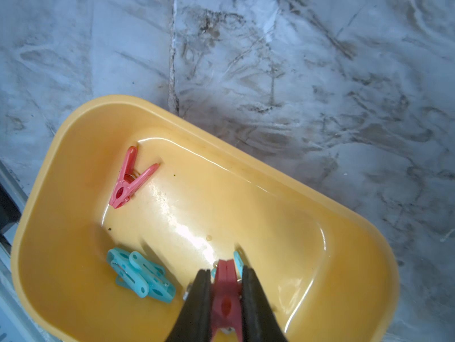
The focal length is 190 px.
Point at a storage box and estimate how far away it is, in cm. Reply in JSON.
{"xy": [46, 237], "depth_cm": 14.6}
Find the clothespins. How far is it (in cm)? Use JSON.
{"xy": [128, 184], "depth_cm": 17.7}
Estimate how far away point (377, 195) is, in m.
0.18
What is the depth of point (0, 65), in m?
0.19
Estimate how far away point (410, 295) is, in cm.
18.6
